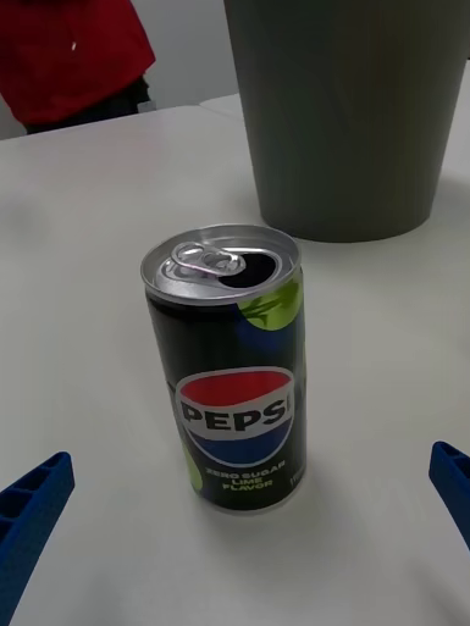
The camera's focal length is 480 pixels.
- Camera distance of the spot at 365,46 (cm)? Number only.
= 29.8
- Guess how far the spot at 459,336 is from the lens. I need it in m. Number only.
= 0.277
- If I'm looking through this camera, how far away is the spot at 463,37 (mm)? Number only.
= 315
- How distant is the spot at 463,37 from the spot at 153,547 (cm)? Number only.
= 35.5
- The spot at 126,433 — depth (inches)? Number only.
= 9.2
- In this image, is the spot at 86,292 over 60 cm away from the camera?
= No.
